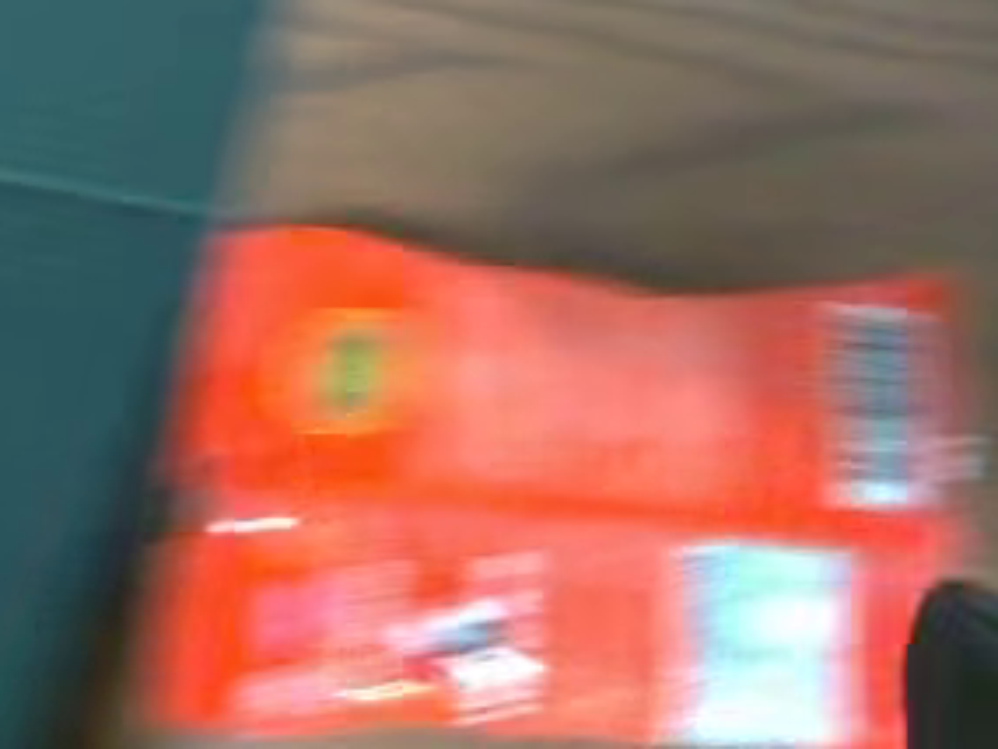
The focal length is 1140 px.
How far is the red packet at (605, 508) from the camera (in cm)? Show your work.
Actual span ~ 17.1 cm
Edges: (178, 471), (956, 539)
Span in the image = sqrt((956 - 178)**2 + (539 - 471)**2) = 781 px
Distance = focal length * actual span / span in the image = 1140 * 17.1 / 781 = 25.0 cm
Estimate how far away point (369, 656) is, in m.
0.237
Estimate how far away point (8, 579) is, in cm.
27.1
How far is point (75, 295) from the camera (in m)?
0.293
